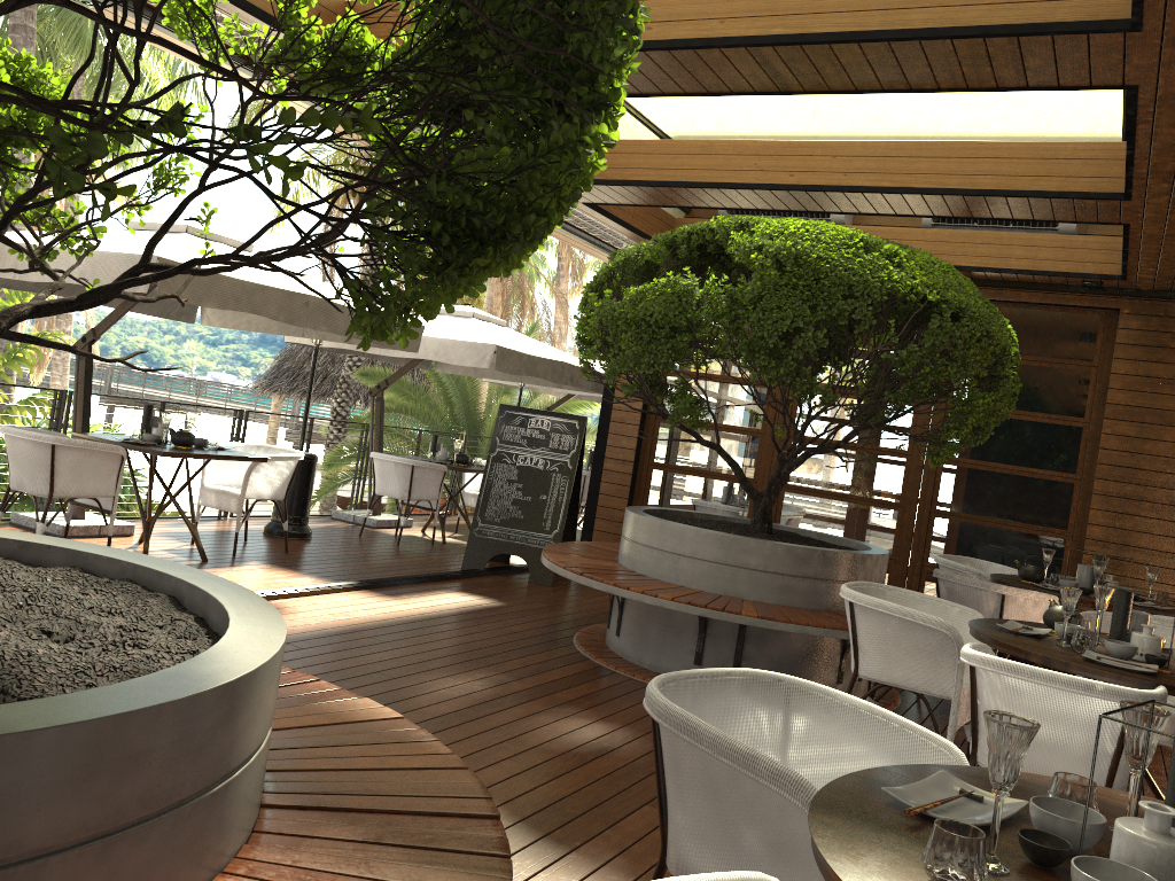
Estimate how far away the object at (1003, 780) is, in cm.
155.2
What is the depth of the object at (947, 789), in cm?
178.6
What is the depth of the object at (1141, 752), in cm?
180.2
